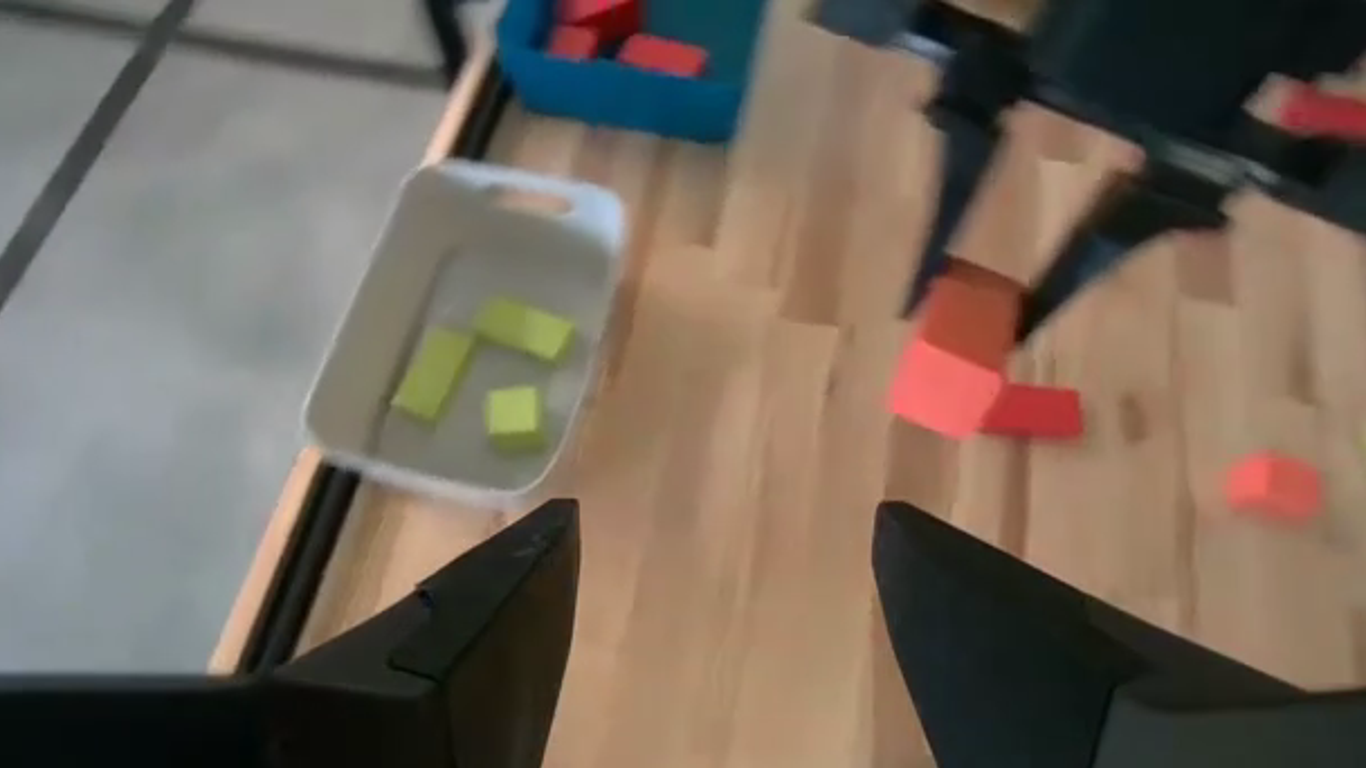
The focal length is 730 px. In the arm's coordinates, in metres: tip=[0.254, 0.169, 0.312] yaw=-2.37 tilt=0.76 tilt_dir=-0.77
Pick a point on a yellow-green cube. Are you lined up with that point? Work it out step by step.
Yellow-green cube: at (441, 358)
Going straight down, the gripper lands at: (716, 675)
Offset right in the picture ≈ -0.170 m
Offset up in the picture ≈ 0.191 m
Picture right, in the arm's axes = (cos(yaw), sin(yaw)) = (cos(-2.37), sin(-2.37)) = (-0.717, -0.697)
Picture up, in the arm's axes = (-sin(yaw), cos(yaw)) = (0.697, -0.717)
Move = offset right × picture right + offset up × picture up = -0.170 × (-0.717, -0.697) + 0.191 × (0.697, -0.717) = (0.255, -0.018) m
Target = tip + move = (0.254, 0.169) + (0.255, -0.018) = (0.509, 0.151) m
Length of the move = √(0.255² + (-0.018)²) = 0.256 m
Lined up (within 0.02 m)? 0.256 ≥ 0.02, so no
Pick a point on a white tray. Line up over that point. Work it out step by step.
White tray: at (468, 248)
Going straight down, the gripper lands at: (716, 675)
Offset right in the picture ≈ -0.164 m
Offset up in the picture ≈ 0.279 m
Picture right, in the arm's axes = (cos(yaw), sin(yaw)) = (cos(-2.37), sin(-2.37)) = (-0.717, -0.697)
Picture up, in the arm's axes = (-sin(yaw), cos(yaw)) = (0.697, -0.717)
Move = offset right × picture right + offset up × picture up = -0.164 × (-0.717, -0.697) + 0.279 × (0.697, -0.717) = (0.312, -0.086) m
Target = tip + move = (0.254, 0.169) + (0.312, -0.086) = (0.566, 0.083) m
Length of the move = √(0.312² + (-0.086)²) = 0.324 m
Lined up to begin with (within 0.02 m)? 0.324 ≥ 0.02, so no
